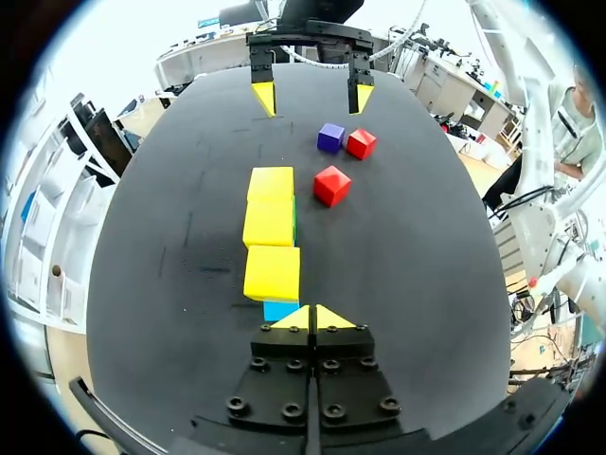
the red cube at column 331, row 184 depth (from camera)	0.214 meters.
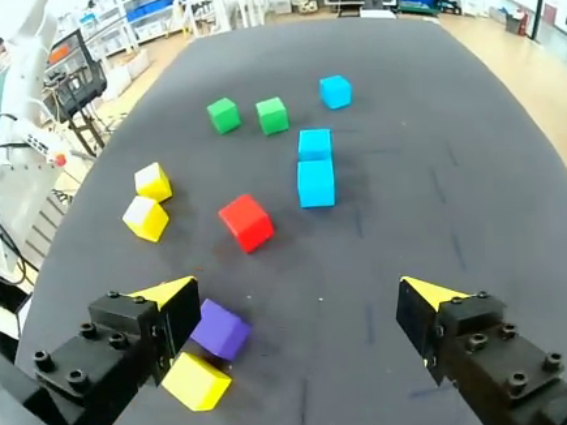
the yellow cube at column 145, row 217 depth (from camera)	0.220 meters.
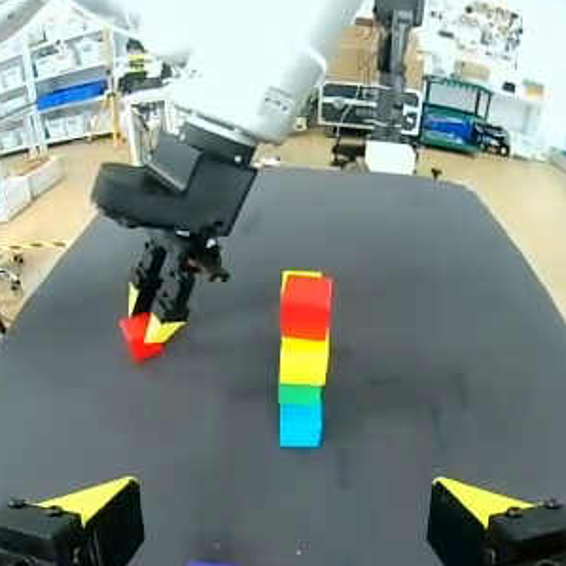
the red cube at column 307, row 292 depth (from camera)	0.247 meters.
